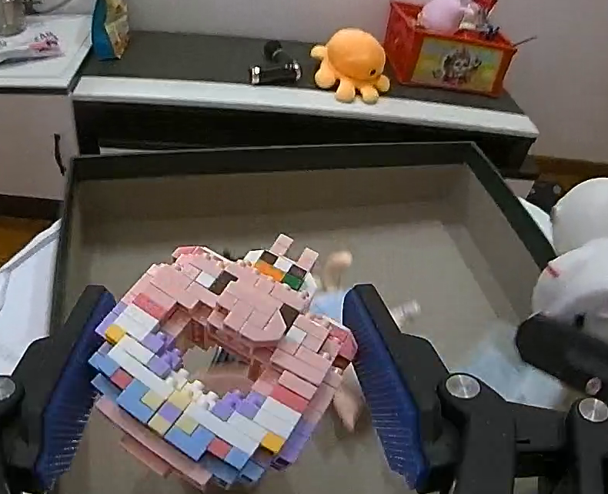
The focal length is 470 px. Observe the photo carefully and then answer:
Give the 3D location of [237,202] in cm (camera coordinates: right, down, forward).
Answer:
(-4.3, -2.9, 30.4)

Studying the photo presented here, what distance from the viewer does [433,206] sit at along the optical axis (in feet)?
1.163

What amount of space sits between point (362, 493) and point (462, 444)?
0.165 m

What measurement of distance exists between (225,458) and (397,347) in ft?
0.132

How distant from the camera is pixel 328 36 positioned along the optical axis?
4.176ft

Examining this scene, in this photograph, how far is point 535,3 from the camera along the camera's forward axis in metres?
1.254

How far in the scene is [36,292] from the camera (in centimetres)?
24.8

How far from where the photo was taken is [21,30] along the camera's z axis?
0.988 m

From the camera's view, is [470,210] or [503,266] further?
[470,210]

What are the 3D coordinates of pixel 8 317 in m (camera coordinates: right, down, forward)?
(-0.165, 0.047, 0.232)

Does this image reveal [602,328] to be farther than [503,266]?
No

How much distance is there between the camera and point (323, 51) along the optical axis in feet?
3.581

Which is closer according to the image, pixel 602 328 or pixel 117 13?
pixel 602 328

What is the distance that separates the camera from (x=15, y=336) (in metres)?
0.226

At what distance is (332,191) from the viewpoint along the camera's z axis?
1.053 feet

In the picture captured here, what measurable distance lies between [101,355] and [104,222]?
0.211 metres

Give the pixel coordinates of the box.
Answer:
(75,251)

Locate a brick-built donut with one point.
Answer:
(220, 358)

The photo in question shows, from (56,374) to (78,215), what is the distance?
0.208 meters
